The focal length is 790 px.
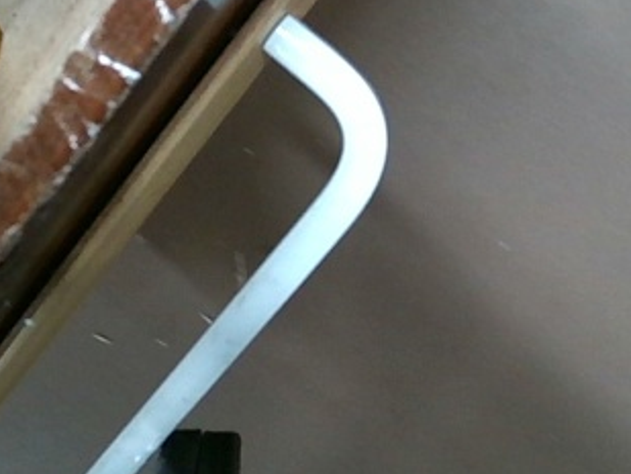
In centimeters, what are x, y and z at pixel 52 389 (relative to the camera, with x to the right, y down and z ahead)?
(-10.9, 6.3, 32.4)

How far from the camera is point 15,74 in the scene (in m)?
0.173

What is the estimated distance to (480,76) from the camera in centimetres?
27.6

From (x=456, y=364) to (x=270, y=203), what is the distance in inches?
3.54

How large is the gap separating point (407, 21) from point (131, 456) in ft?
0.608

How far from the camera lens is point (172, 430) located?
0.145 meters

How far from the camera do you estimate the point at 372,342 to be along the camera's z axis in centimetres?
30.1

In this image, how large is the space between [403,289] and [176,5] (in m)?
0.206

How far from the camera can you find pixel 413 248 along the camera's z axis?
291mm

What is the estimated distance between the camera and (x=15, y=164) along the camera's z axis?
11.1 centimetres

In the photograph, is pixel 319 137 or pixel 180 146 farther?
pixel 319 137

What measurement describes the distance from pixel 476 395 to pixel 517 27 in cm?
13.2

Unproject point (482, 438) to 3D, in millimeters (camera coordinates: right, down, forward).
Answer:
(61, 73, 303)

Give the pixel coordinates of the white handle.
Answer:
(303, 233)

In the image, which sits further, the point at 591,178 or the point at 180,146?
the point at 591,178

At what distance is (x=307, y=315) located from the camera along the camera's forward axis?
0.992 ft

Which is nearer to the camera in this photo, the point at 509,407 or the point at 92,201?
the point at 92,201

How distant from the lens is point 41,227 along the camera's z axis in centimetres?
11.5
